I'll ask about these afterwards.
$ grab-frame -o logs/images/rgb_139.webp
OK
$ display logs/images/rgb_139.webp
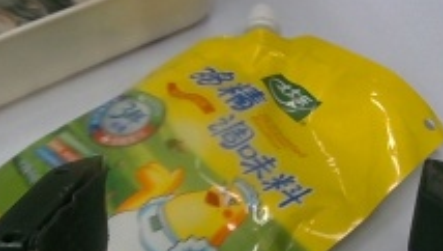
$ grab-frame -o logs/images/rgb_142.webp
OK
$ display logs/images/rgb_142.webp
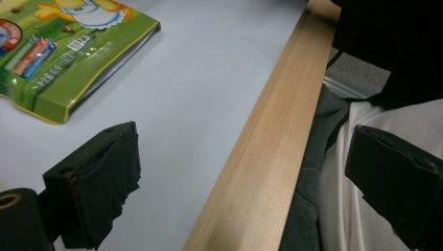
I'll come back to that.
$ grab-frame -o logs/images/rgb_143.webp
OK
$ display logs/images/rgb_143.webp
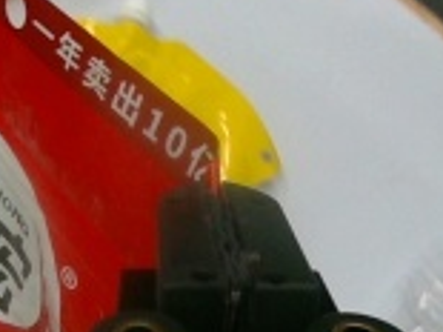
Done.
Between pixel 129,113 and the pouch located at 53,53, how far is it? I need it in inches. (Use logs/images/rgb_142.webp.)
2.6
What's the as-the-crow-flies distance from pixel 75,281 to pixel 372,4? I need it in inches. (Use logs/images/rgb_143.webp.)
14.4
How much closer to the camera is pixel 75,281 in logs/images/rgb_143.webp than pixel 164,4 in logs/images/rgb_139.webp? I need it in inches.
5.5
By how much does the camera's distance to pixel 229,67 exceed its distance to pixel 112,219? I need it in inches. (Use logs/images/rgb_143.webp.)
10.0
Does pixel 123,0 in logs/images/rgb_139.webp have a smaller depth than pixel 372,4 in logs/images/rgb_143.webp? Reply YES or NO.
YES
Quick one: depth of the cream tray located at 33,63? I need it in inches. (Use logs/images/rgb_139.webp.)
9.9
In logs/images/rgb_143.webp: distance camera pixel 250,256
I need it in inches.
3.3
